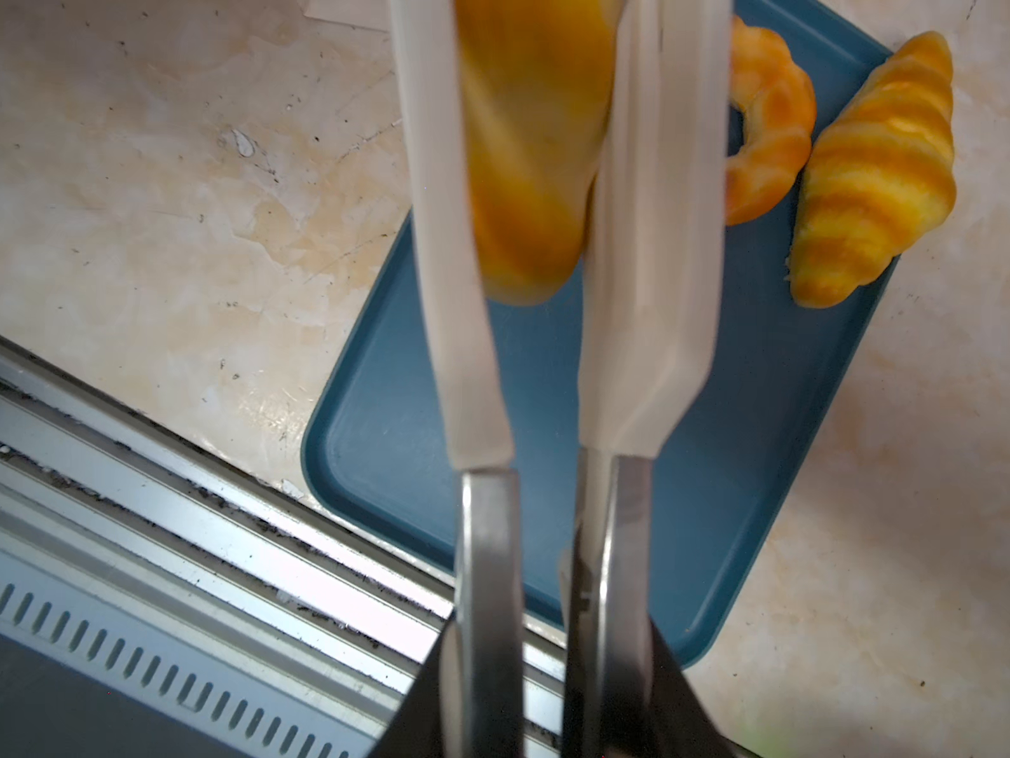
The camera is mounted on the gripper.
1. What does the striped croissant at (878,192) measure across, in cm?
Around 7.6 centimetres.
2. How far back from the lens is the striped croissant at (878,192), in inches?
Around 8.8 inches.
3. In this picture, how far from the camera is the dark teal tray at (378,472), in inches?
Around 9.9 inches.
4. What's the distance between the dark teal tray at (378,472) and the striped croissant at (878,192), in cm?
Around 30.8 centimetres.
